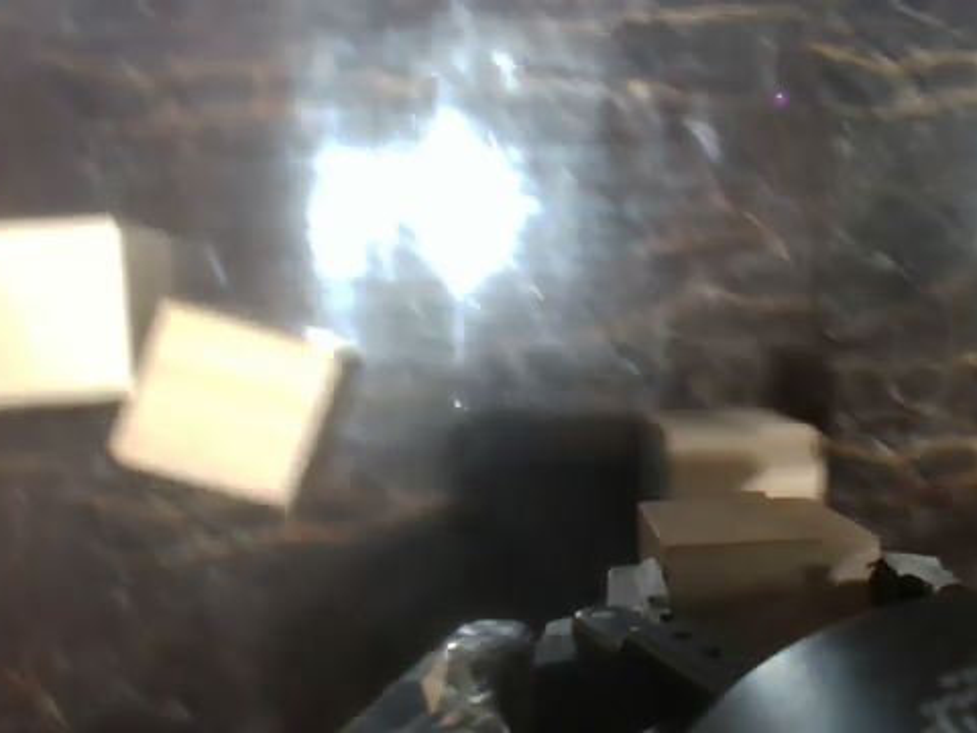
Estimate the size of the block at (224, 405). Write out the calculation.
Real size ≈ 4.9 cm
Edges: (201, 486), (249, 322)
Apparent size = sqrt((249 - 201)^2 + (486 - 322)^2) = 171 px
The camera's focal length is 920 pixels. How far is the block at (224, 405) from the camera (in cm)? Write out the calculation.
Distance from the camera = focal length * real size / apparent size = 920 * 4.9 / 171 = 26.4 cm
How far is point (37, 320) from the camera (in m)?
0.257
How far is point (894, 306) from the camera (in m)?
0.345
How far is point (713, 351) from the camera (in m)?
0.336
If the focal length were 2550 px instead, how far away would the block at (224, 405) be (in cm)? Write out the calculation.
Distance from the camera = focal length * real size / apparent size = 2550 * 4.9 / 171 = 73.1 cm
